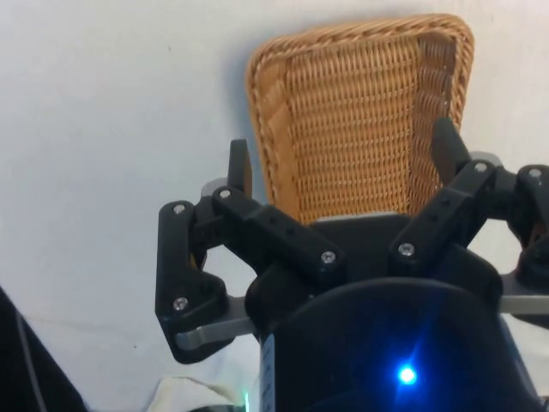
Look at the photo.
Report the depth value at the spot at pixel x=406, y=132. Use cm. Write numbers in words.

fifty-five centimetres

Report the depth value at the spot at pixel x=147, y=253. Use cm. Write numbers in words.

sixty-five centimetres

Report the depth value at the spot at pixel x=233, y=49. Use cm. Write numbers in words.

forty-nine centimetres

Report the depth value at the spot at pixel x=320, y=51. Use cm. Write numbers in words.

forty-eight centimetres

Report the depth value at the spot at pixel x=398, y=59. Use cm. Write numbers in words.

forty-nine centimetres

